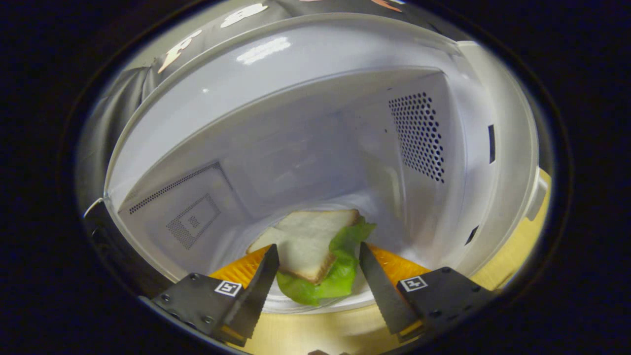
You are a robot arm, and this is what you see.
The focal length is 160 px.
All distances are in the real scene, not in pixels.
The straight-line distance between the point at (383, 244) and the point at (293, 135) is 261 millimetres.
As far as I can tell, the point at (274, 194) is 326 millimetres from the camera.
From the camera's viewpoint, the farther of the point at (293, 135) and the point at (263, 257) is the point at (293, 135).
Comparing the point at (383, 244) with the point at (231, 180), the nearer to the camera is the point at (383, 244).
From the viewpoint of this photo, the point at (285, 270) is 131 millimetres away.
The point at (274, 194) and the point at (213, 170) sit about 147 millimetres from each other.
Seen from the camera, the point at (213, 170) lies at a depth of 283 millimetres.
